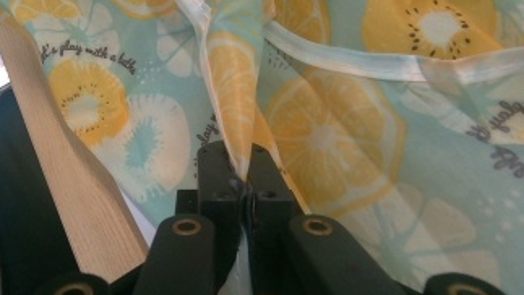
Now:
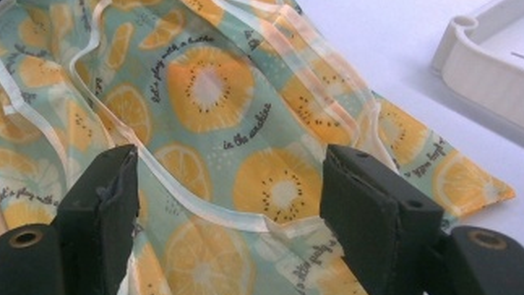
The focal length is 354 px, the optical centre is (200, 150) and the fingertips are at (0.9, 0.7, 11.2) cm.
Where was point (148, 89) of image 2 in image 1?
out of view
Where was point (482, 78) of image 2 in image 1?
out of view
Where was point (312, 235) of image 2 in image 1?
[502, 83]
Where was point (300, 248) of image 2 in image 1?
[478, 102]
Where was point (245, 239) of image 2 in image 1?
[386, 90]
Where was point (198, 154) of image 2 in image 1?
out of view
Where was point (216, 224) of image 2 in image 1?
[341, 72]
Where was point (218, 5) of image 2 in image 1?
out of view
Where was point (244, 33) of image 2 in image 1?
out of view
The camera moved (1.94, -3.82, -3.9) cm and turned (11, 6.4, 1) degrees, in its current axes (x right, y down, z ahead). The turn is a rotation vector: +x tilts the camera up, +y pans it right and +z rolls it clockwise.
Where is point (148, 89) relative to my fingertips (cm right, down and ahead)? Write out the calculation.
Match in image 1: out of view, so can't triangulate
Depth by eye ~ 19.8 cm
Right of the camera = (x - centre x) * depth / focal length = (148 - 200) * 19.8 / 354 = -2.9 cm
Down from the camera = (y - centre y) * depth / focal length = (89 - 150) * 19.8 / 354 = -3.4 cm
Offset = (right, down, depth) - fingertips = (-2.9, -3.4, 19.8) - (0.9, 0.7, 11.2) = (-3.8, -4.1, 8.6) cm
Between the fingers? no
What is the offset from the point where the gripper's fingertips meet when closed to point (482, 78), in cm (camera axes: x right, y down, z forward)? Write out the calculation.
Match in image 1: out of view, so can't triangulate
Depth by eye ~ 22.2 cm
Right of the camera ~ 17.9 cm
Down from the camera ~ -4.6 cm
Offset = (right, down, depth) - fingertips = (17.9, -4.6, 22.2) - (0.9, 0.7, 11.2) = (17.0, -5.3, 11.0) cm
Between the fingers? no
